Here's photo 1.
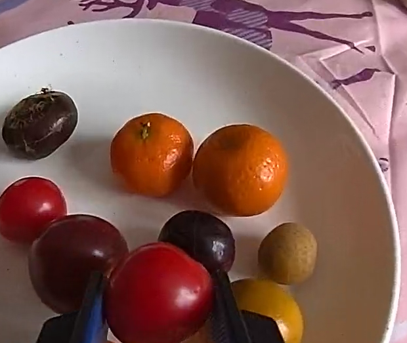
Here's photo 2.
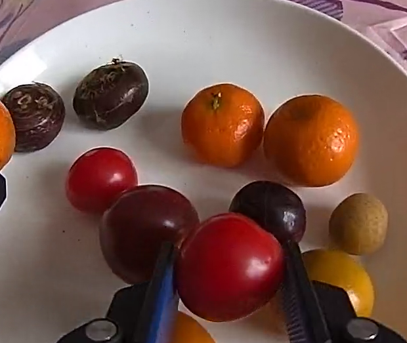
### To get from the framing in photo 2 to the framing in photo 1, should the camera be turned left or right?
right

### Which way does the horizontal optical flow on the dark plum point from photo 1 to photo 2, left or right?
right

